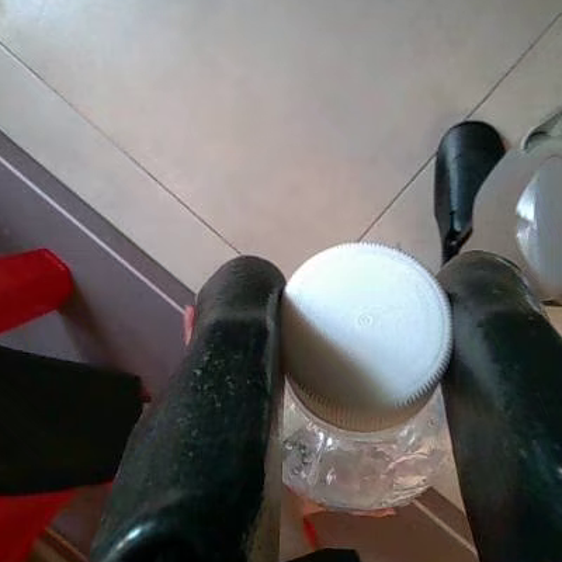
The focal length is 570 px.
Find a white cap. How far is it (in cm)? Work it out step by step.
Pixel: (366, 329)
Endpoints: (366, 243), (366, 430)
Size in the image = 430 - 243 = 187 px
True size ≈ 2.9 cm
Distance from the camera = focal length · true size / size in the image = 570 · 2.9 / 187 = 8.8 cm
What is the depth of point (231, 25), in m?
0.608
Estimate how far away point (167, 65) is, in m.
0.634
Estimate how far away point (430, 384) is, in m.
0.081
